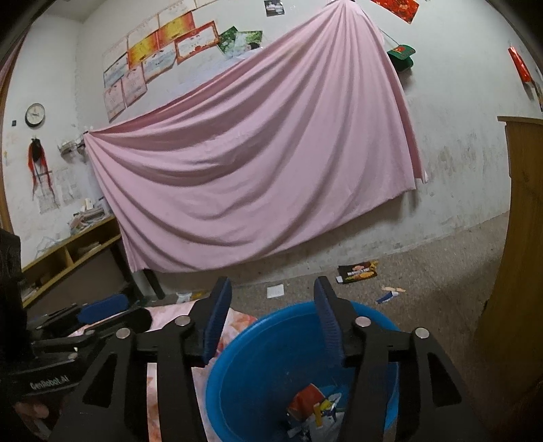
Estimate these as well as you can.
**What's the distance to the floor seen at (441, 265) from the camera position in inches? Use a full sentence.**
Along the camera's viewing axis, the floor seen at (441, 265) is 31.4 inches out.

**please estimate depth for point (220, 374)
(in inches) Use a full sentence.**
Relative to the camera, point (220, 374) sits at a depth of 9.5 inches.

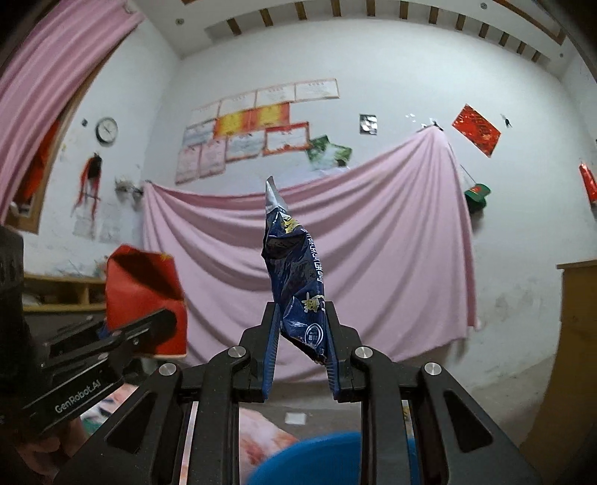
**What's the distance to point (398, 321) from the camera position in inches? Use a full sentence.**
Along the camera's viewing axis, point (398, 321) is 35.9 inches out.

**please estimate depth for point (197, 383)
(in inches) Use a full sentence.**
Relative to the camera, point (197, 383) sits at a depth of 2.5 inches.

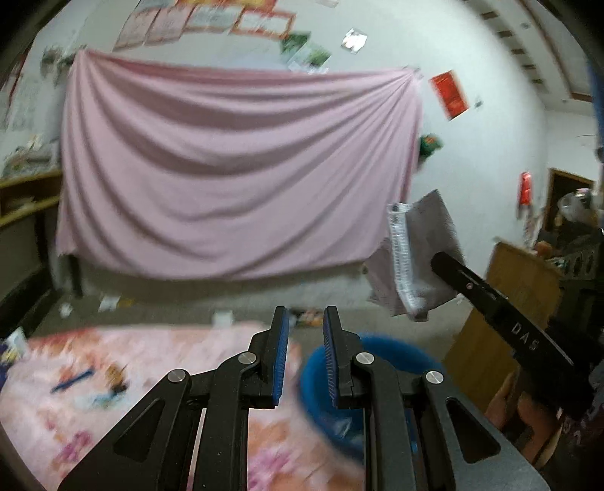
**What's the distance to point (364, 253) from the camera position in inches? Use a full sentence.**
Along the camera's viewing axis, point (364, 253) is 46.2 inches out.

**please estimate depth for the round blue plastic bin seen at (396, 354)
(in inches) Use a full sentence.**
Relative to the camera, the round blue plastic bin seen at (396, 354) sits at a depth of 15.9 inches.

